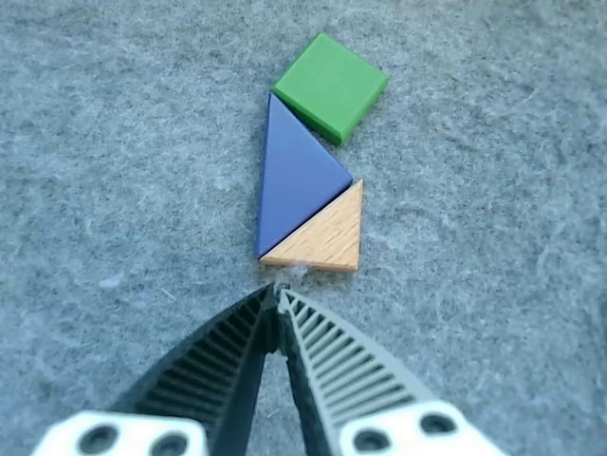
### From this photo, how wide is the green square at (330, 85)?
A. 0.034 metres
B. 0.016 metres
A

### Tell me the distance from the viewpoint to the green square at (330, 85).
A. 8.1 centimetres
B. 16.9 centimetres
B

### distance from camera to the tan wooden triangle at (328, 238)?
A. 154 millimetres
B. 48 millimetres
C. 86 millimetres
A

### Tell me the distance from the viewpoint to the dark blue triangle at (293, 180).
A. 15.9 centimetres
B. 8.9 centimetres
A

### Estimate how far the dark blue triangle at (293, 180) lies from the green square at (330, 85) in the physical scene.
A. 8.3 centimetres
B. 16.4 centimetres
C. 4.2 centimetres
C

